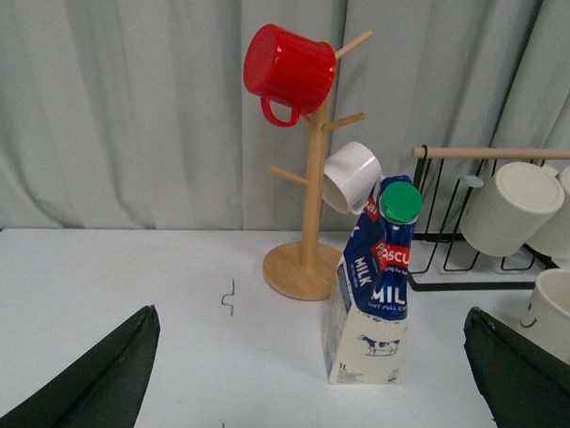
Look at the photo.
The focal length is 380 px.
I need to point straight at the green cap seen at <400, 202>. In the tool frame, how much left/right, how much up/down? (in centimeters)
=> right: 8.9 centimeters; down: 5.2 centimeters
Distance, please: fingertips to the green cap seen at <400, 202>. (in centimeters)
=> 20.5 centimeters
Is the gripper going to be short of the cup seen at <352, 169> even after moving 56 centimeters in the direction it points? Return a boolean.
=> false
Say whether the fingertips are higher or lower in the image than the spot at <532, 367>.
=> higher
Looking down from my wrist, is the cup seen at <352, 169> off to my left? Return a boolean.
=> false
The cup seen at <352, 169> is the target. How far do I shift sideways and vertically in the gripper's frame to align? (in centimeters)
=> right: 9.2 centimeters; down: 9.5 centimeters
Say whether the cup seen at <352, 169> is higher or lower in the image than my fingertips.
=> higher
